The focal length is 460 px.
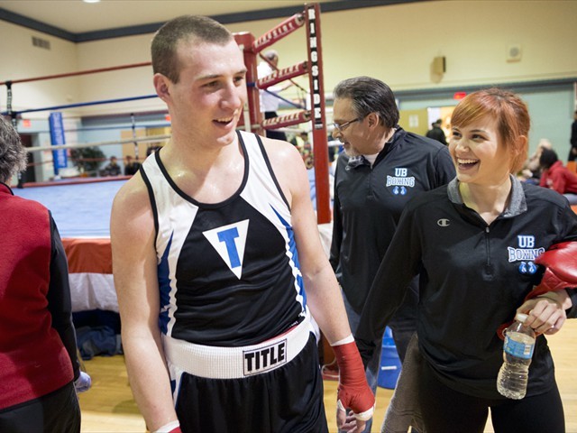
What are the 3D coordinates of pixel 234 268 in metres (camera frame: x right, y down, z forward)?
(-0.12, 0.11, 1.02)

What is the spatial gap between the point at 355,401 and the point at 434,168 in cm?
98

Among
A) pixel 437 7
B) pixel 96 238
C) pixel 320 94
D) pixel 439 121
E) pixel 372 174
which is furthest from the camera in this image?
pixel 437 7

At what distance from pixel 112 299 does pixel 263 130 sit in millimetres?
1482

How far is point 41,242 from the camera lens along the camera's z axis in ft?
4.06

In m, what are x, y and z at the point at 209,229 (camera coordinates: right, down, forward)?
(-0.17, 0.03, 1.00)

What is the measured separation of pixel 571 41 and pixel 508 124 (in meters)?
10.6

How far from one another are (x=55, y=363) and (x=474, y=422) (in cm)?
117

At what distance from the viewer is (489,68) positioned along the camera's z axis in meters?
10.1

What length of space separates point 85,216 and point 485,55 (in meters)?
9.34

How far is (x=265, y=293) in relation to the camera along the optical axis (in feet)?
3.50

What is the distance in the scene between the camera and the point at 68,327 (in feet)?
4.57

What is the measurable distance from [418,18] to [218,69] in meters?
10.5

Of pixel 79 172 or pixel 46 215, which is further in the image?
pixel 79 172

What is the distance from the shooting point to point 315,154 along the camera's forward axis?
253 centimetres

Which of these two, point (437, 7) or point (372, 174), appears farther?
point (437, 7)

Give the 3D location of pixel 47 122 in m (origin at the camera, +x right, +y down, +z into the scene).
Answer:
(-5.82, -2.27, 11.19)

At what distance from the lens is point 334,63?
10.8m

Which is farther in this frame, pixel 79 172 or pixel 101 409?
pixel 79 172

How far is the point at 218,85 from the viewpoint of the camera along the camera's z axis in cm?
98

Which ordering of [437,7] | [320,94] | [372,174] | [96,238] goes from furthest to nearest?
[437,7] → [96,238] → [320,94] → [372,174]

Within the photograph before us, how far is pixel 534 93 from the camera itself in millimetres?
10039

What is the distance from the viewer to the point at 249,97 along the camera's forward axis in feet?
10.3
